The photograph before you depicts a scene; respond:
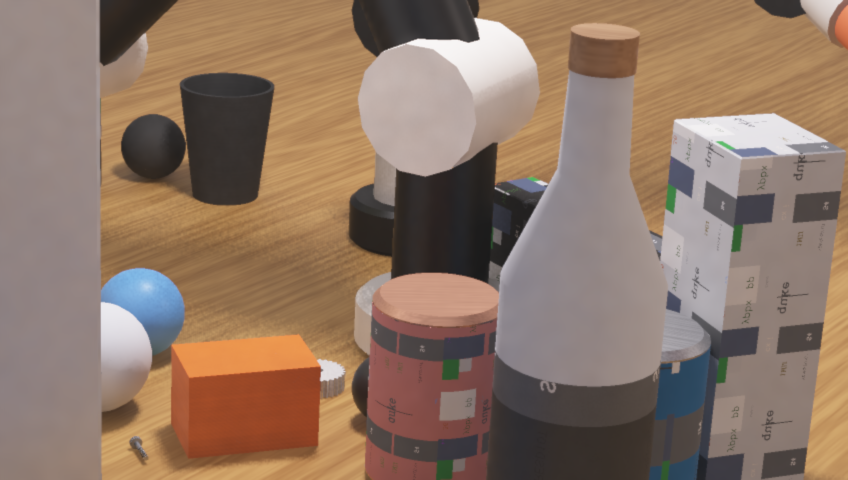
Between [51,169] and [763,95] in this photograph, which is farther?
[763,95]

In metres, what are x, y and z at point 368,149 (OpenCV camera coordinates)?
(-0.049, -0.079, 1.683)

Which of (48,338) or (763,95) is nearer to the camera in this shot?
(48,338)

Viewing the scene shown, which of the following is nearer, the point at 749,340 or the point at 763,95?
the point at 749,340

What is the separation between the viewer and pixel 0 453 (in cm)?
95.1

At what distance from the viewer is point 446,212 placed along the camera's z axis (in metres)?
1.210

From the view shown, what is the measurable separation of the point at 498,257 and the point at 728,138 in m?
0.310

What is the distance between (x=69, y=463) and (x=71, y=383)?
4.4 cm

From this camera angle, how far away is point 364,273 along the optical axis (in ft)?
4.568

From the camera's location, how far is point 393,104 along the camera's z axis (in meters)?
1.186

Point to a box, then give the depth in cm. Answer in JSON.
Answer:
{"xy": [753, 281], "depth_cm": 101.6}

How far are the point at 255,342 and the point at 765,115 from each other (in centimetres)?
32.3

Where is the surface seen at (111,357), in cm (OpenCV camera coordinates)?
(-18.1, 6.8, 111.3)

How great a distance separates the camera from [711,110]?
1.865 metres

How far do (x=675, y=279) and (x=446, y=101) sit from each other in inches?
7.66

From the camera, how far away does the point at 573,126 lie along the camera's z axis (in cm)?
83.6

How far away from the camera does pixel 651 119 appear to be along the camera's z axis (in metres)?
1.823

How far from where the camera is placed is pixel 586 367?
2.769ft

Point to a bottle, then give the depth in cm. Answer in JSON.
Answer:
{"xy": [582, 295], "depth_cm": 83.6}
